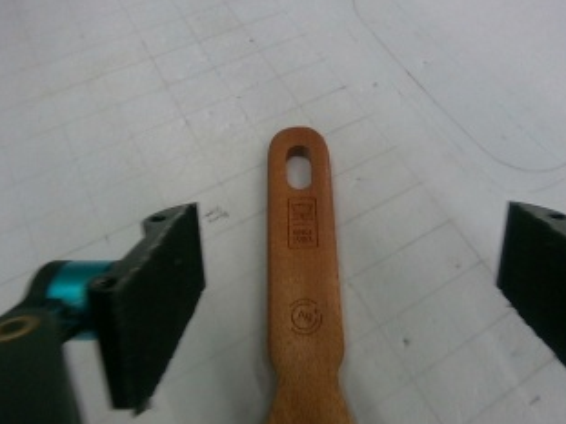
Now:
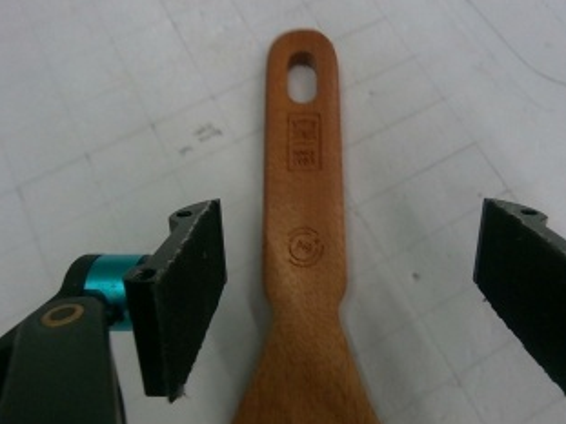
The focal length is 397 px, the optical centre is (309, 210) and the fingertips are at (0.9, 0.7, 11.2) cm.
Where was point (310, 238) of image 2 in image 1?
[310, 308]
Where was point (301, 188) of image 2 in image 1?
[301, 263]
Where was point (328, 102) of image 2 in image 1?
[322, 188]
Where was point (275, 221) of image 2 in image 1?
[279, 293]
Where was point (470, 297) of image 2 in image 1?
[457, 360]
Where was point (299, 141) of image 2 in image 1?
[298, 222]
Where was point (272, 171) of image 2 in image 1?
[274, 249]
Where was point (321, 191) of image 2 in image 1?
[318, 266]
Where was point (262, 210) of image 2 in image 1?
[267, 283]
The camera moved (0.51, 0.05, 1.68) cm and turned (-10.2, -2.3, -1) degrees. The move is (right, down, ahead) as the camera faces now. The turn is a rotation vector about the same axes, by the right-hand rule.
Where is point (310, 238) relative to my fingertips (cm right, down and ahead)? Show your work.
Same point in image 1: (310, 308)
Lens distortion: small
Without the rotation = (310, 308) rotated by (10.2, 2.3, 1) degrees = (325, 236)
Disparity in x = 325 - 310 = 15 px
Pixels from centre = 325 - 309 = 16 px
Depth = (focal length · move right - pixels from centre · move ahead) / disparity = (397 · 0.51 - 16 · 1.68) / 15 = (202.47 - 26.88) / 15 = 175.59 / 15 = 11.7 cm
Right of the camera = (x - centre x) · depth / focal length = (310 - 309) · 11.7 / 397 = 0.0 cm
Down from the camera = (y - centre y) · depth / focal length = (238 - 210) · 11.7 / 397 = 0.8 cm
Offset = (right, down, depth) - fingertips = (0.0, 0.8, 11.7) - (0.9, 0.7, 11.2) = (-0.9, 0.1, 0.5) cm
Between the fingers? yes
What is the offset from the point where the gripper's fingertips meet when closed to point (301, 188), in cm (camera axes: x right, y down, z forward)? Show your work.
Same point in image 1: (301, 263)
Lens distortion: small
Without the rotation = (301, 263) rotated by (10.2, 2.3, 1) degrees = (317, 192)
Disparity in x = 317 - 301 = 16 px
Pixels from centre = 317 - 309 = 8 px
Depth = (focal length · move right - pixels from centre · move ahead) / disparity = (397 · 0.51 - 8 · 1.68) / 16 = (202.47 - 13.44) / 16 = 189.03 / 16 = 11.8 cm
Right of the camera = (x - centre x) · depth / focal length = (301 - 309) · 11.8 / 397 = -0.2 cm
Down from the camera = (y - centre y) · depth / focal length = (188 - 210) · 11.8 / 397 = -0.7 cm
Offset = (right, down, depth) - fingertips = (-0.2, -0.7, 11.8) - (0.9, 0.7, 11.2) = (-1.1, -1.4, 0.6) cm
Between the fingers? maybe
